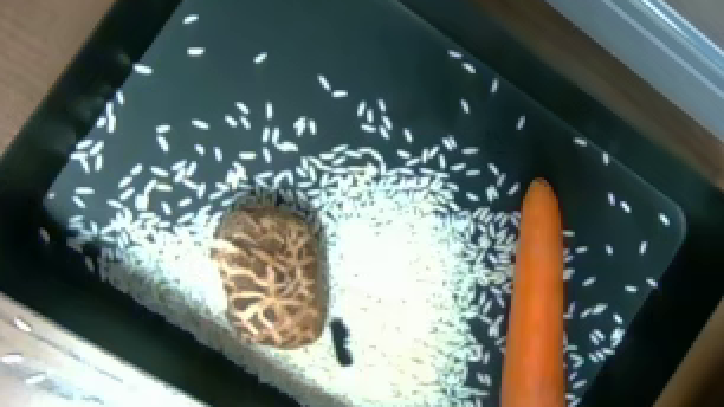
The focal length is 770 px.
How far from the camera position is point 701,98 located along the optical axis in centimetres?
29.9

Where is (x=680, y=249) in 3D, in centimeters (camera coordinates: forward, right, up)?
(35.3, 15.4, -2.3)

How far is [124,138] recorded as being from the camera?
334mm

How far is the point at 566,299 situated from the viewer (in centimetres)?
35.3

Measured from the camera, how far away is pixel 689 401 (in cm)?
36.4

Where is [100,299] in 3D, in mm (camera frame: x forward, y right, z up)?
(335, -102, -38)

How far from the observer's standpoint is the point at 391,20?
33.5cm

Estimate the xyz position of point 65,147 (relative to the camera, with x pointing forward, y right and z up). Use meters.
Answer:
(0.330, -0.115, 0.023)

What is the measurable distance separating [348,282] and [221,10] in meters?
0.127

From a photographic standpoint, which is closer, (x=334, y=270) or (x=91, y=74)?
(x=91, y=74)

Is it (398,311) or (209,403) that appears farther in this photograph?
(398,311)

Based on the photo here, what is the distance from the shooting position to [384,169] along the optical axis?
342mm

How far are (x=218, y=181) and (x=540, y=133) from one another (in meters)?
0.142

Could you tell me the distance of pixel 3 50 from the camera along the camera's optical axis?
33.1 cm

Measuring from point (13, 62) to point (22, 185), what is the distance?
0.049m

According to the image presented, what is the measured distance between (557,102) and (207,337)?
0.600ft

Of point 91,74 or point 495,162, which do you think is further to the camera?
point 495,162

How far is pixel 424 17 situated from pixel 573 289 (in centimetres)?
14.3

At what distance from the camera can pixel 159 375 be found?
325 mm

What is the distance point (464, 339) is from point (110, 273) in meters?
0.152

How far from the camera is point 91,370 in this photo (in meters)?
0.346
